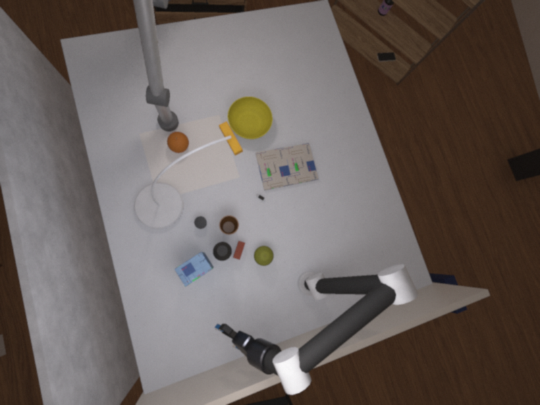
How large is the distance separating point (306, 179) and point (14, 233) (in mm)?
899

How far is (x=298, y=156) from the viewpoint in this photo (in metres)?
1.172

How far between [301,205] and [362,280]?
455 millimetres

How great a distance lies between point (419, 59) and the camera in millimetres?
2101

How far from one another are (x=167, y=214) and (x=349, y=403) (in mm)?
1696

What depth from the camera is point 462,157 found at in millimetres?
2308

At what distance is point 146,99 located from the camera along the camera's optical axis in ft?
3.017

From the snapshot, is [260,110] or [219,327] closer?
[219,327]

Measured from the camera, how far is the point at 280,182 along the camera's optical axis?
3.747 feet

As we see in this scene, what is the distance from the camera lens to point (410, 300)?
0.639 m

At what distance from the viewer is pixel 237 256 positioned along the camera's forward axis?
3.452 ft

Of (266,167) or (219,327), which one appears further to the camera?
(266,167)

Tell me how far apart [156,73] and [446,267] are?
2.197m

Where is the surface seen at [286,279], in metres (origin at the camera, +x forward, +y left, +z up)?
(1.094, -0.061, -0.281)

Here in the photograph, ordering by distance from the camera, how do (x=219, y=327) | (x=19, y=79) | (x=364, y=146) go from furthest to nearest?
(x=364, y=146) > (x=19, y=79) > (x=219, y=327)

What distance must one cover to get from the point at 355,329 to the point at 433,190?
1921 mm

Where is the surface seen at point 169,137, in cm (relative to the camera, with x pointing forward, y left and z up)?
(105.8, 35.9, 23.1)

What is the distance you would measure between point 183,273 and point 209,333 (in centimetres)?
27.8

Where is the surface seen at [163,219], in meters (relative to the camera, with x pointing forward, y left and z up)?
(1.046, 0.376, -0.060)

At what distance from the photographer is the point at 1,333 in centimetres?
164.9

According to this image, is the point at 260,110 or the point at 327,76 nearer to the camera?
the point at 260,110

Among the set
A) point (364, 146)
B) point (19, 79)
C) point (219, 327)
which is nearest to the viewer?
point (219, 327)

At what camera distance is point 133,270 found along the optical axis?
1020 millimetres
